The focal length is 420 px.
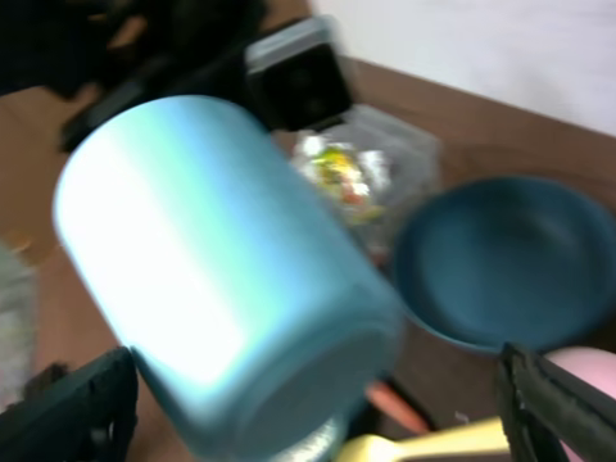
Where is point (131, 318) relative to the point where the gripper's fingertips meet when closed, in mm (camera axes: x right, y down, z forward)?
(-42, -14, 4)

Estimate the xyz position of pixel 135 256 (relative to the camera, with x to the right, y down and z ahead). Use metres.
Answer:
(-0.043, 0.006, 0.102)

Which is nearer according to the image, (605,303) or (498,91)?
(605,303)

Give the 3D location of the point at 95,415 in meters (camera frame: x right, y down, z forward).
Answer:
(-0.042, 0.037, 0.082)

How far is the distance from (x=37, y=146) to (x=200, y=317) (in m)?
0.85

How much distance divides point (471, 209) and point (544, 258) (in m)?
0.09

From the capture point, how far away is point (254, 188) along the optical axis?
109 millimetres

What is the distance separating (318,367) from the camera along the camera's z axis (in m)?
0.09

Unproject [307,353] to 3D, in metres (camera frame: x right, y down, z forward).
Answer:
(0.000, 0.026, 0.089)

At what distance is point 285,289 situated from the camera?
0.09 meters

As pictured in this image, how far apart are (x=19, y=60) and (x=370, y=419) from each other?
0.37 meters

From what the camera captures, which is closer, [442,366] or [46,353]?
[442,366]

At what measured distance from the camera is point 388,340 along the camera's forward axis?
0.344 feet

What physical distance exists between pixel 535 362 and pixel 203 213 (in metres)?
0.08

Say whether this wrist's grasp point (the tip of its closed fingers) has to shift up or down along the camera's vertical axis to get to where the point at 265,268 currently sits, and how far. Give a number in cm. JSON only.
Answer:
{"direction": "up", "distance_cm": 2.6}

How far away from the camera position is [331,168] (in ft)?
1.96

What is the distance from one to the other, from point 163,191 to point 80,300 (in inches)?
28.50

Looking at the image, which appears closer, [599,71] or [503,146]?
[599,71]

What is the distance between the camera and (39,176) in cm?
79.5

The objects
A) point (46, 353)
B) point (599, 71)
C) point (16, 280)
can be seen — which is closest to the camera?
point (599, 71)

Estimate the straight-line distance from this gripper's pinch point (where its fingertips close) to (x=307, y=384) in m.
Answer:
0.001

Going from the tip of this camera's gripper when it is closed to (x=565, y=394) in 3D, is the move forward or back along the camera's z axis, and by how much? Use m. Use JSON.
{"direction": "back", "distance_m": 0.025}

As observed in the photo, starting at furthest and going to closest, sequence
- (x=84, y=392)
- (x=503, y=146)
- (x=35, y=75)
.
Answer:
(x=503, y=146) → (x=35, y=75) → (x=84, y=392)

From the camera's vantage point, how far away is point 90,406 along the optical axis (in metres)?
0.08

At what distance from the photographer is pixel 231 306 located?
8.9cm

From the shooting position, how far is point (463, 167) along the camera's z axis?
1.821 feet

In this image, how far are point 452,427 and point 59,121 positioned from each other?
80.8 cm
